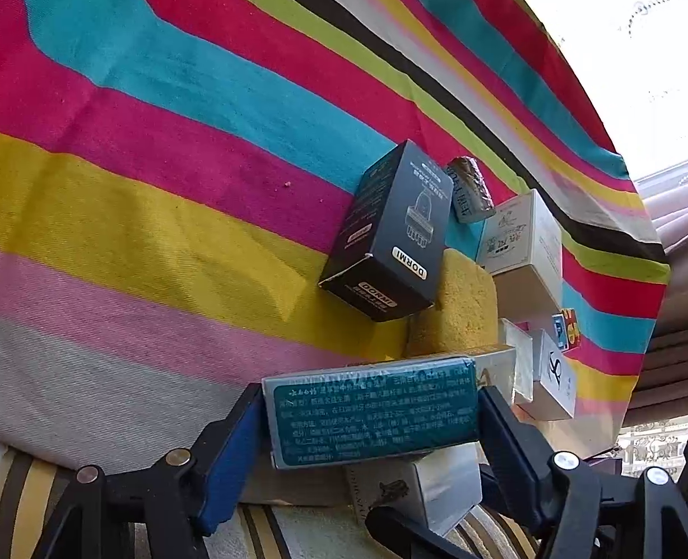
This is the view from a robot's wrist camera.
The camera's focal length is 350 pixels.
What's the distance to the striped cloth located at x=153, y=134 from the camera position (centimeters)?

12.7 centimeters

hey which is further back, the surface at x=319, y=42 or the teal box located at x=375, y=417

The surface at x=319, y=42

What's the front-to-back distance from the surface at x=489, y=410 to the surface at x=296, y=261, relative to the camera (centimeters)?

6.0 centimeters

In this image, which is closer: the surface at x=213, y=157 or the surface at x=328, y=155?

The surface at x=213, y=157

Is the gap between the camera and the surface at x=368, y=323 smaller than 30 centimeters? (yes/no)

Yes

